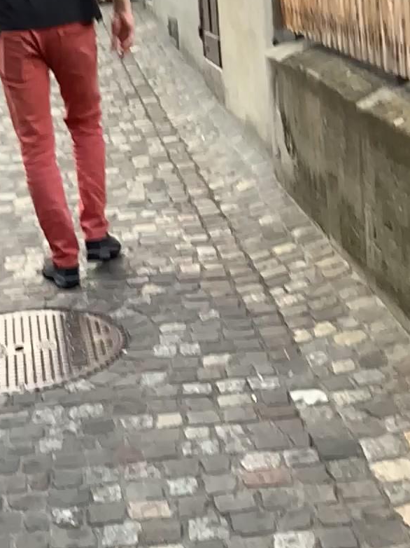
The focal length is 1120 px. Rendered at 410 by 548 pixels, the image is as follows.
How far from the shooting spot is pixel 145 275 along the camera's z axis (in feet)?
14.1

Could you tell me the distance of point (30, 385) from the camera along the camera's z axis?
3465 mm

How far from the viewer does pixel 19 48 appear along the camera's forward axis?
4030mm

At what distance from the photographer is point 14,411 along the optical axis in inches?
130

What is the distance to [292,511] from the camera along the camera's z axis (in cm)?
269

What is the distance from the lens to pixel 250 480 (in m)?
2.84

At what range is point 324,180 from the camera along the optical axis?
4438mm

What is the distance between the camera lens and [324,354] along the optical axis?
3.52m
